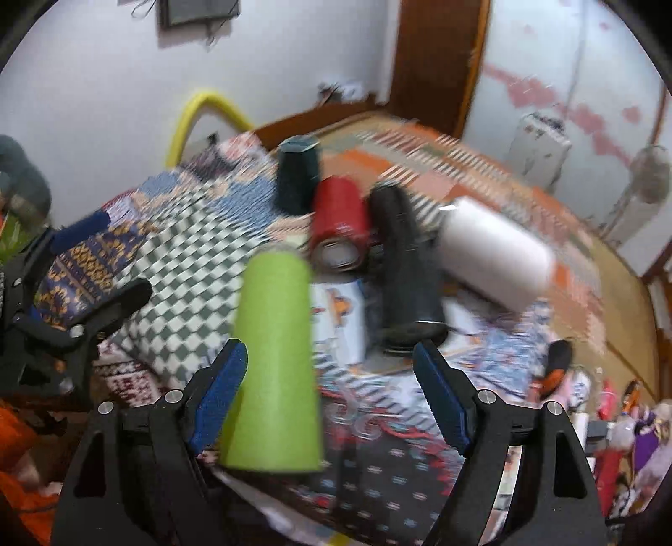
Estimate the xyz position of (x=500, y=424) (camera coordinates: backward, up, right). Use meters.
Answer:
(-0.057, -0.045, 0.052)

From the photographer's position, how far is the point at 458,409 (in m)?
0.069

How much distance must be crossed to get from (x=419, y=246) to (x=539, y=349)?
19.6 centimetres

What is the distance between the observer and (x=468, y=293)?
10.50 inches

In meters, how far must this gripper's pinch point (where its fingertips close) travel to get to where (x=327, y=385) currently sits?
0.085

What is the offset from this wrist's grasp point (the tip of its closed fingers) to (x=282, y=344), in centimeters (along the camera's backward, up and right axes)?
(-2.6, -0.4, -3.0)

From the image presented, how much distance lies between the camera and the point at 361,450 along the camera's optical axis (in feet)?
0.542

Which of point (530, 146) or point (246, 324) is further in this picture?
point (530, 146)

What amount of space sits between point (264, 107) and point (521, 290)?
66.51 inches

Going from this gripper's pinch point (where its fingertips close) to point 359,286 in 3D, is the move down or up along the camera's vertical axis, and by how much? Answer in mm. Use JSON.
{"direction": "up", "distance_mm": 29}

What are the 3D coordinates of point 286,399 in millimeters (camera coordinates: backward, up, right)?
(-132, -67, -24)

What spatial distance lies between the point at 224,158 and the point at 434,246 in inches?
25.74

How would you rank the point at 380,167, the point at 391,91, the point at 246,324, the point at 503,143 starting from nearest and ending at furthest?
the point at 246,324, the point at 380,167, the point at 503,143, the point at 391,91

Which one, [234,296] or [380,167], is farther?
[380,167]

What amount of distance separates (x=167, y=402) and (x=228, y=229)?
0.278 meters

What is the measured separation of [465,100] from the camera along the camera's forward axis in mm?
1400

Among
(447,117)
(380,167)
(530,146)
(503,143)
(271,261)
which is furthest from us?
(447,117)

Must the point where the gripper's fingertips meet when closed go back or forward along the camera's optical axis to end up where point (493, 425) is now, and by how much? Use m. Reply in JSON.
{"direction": "back", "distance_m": 0.072}

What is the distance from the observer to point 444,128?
2.142m

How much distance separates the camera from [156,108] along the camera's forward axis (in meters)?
0.804

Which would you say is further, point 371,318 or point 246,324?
point 371,318

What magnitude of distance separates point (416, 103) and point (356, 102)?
1.628 meters

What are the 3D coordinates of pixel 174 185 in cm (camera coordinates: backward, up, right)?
(-50.8, 22.3, -36.8)

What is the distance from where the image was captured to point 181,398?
0.070m

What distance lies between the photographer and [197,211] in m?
0.322

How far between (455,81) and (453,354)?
2698mm

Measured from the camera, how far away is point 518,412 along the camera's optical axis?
62 millimetres
